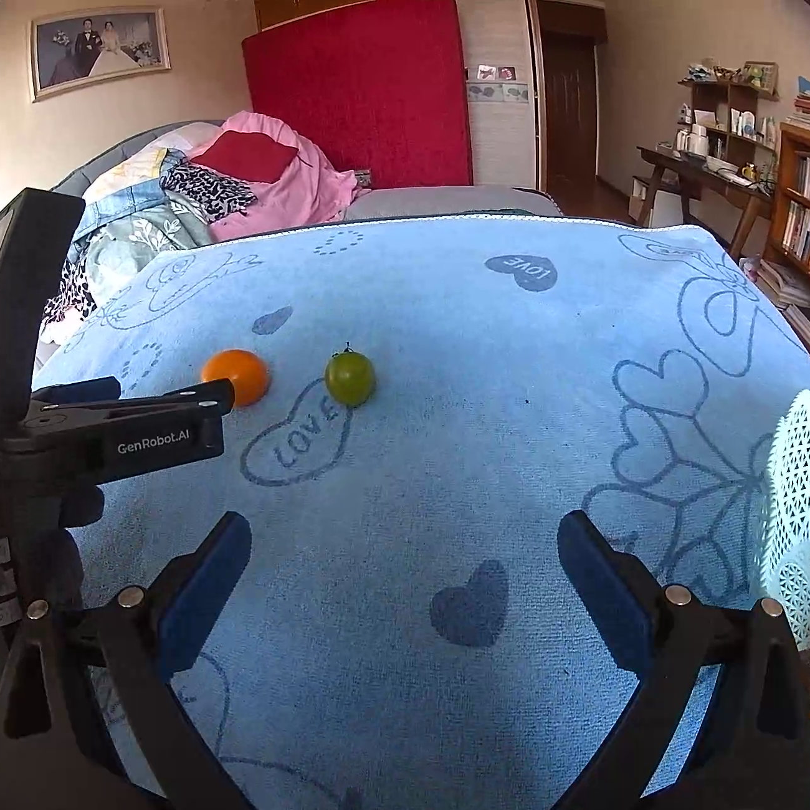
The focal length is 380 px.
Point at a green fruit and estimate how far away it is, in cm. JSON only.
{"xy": [351, 381], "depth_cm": 20.6}
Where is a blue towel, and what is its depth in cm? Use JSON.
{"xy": [403, 648], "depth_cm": 12.7}
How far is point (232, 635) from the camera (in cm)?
13.3
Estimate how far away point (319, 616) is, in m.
0.139
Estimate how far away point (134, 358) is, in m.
0.286
